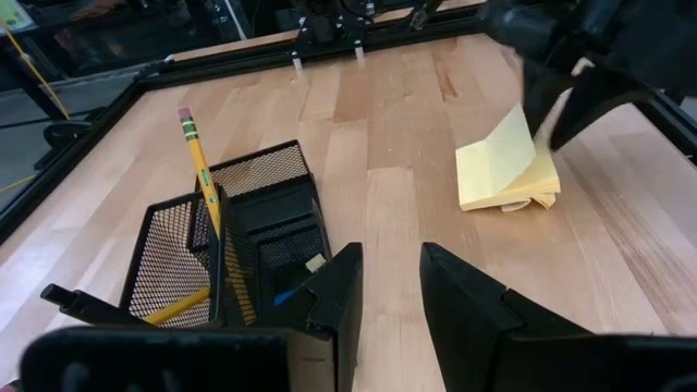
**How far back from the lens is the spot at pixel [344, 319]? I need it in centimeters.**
It's roughly 6.7 cm from the lens.

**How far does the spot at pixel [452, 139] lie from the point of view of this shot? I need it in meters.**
I'd say 0.389 m.

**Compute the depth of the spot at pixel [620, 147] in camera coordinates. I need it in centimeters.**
Around 33.3 cm.

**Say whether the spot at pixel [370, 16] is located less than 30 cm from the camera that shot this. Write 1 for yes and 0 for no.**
0

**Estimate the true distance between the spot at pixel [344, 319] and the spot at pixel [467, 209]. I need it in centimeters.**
26.6 cm or so.

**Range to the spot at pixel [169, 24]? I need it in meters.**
The depth is 3.135 m.

